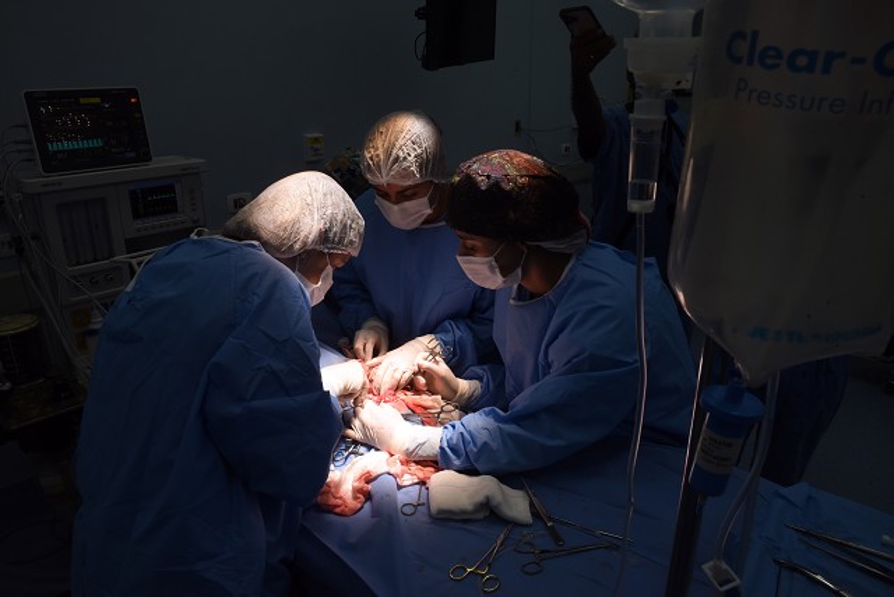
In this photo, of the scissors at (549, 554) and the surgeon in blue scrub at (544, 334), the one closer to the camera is the scissors.
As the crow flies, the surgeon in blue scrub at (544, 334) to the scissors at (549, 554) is 0.46 m.
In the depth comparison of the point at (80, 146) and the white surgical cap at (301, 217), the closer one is the white surgical cap at (301, 217).
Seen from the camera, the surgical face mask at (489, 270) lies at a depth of 1.54 m.
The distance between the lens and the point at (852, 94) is 0.71 m.
